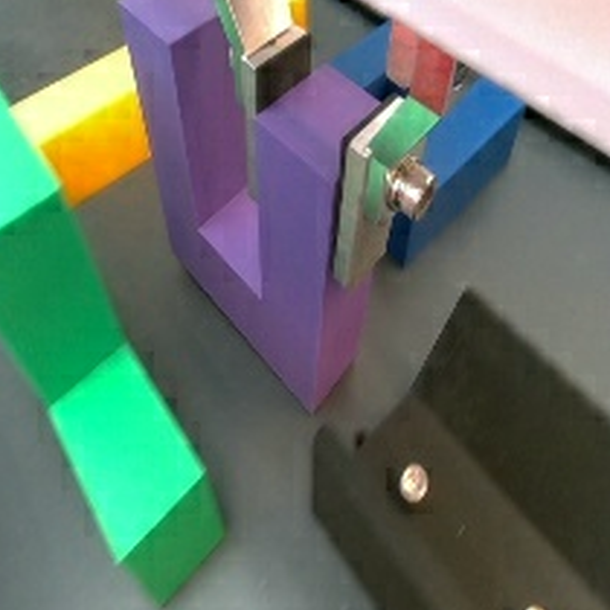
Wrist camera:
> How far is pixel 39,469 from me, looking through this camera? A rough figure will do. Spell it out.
Nineteen centimetres
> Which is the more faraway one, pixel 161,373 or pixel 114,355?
Pixel 161,373
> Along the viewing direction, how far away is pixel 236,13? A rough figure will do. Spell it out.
Thirteen centimetres
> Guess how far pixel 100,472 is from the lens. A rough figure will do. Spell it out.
Fourteen centimetres
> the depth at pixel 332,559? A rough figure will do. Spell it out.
Seventeen centimetres
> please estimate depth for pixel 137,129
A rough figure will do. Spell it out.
Twenty-seven centimetres
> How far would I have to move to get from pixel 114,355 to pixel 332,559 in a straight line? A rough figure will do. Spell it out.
Ten centimetres
